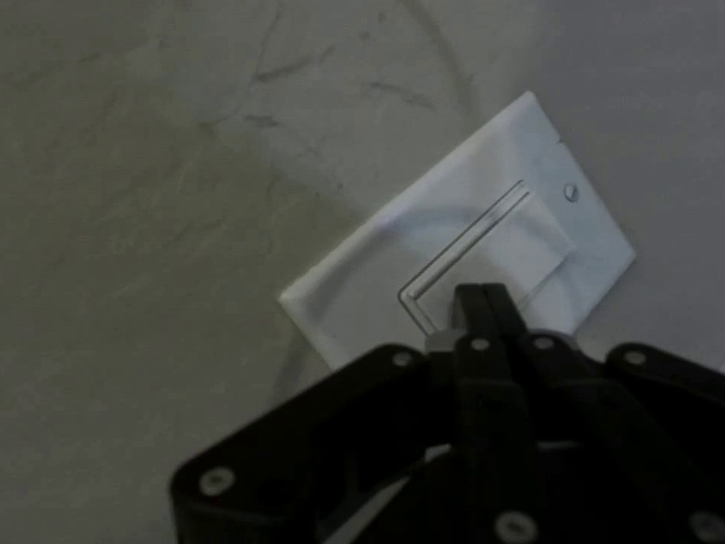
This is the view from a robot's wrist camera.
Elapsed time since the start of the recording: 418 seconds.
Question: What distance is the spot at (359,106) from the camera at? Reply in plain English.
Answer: 0.180 meters or so.

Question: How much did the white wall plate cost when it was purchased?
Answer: The purchase price of the plate cannot be determined from the photograph.

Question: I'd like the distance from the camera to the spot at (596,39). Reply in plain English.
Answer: Close to 0.221 meters.

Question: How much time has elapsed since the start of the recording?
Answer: A total of 418 seconds has elapsed since the start of the recording.

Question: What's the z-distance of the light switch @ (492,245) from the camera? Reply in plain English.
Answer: Roughly 0.192 meters.

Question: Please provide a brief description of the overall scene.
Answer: A black mechanical gripper extends from the bottom of the view towards a white rocker switch set in a rectangular plate. The plate appears tilted in the view, and the surrounding surface is dimly lit, greyish and marked with scuffs.

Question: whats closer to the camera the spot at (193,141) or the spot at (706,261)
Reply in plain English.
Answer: The spot at (193,141) is in front.

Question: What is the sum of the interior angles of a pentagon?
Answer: The interior angles of a pentagon sum to 540 degrees.

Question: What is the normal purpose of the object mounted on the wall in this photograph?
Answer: It is a switch that is normally used to turn a light or another electrical device on and off.

